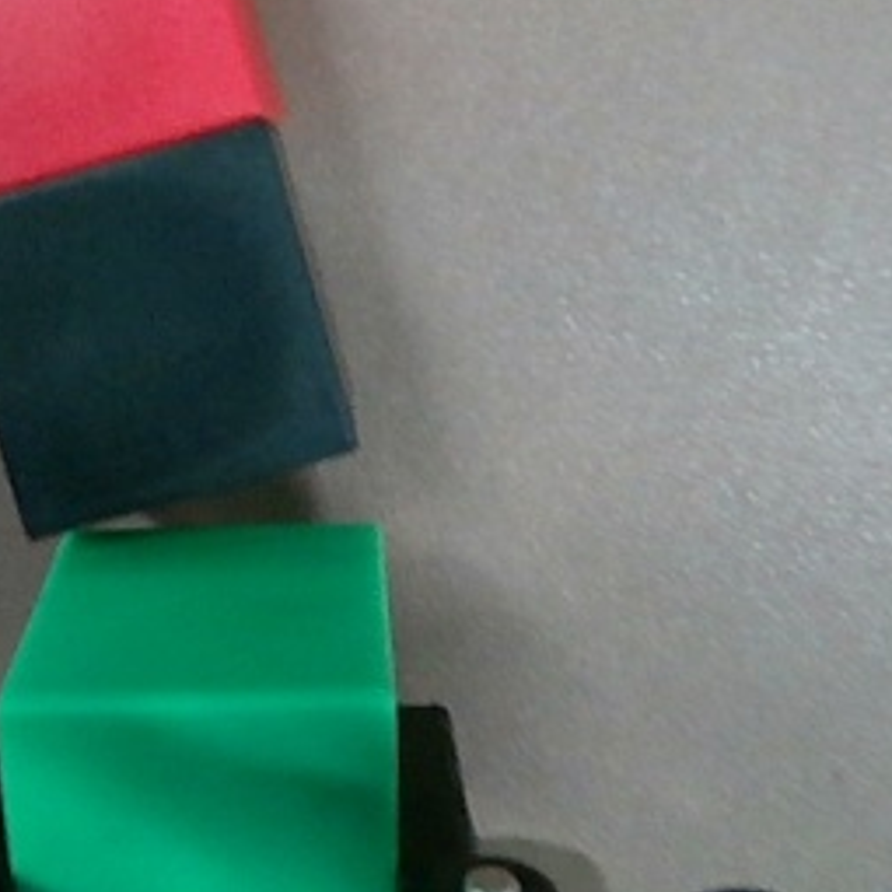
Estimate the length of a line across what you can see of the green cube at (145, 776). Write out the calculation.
Physical span ~ 3.5 cm
Opposite edges: (2, 779), (397, 772)
Span in pixels = sqrt((397 - 2)**2 + (779 - 772)**2) = 395 px
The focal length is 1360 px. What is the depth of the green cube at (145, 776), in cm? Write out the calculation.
Distance from the camera = focal length * physical span / span in pixels = 1360 * 3.5 / 395 = 12.1 cm
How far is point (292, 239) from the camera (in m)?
0.137
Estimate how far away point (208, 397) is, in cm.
13.8
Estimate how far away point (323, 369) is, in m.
0.138
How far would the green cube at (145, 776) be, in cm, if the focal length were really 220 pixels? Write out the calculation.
Distance from the camera = focal length * physical span / span in pixels = 220 * 3.5 / 395 = 1.9 cm
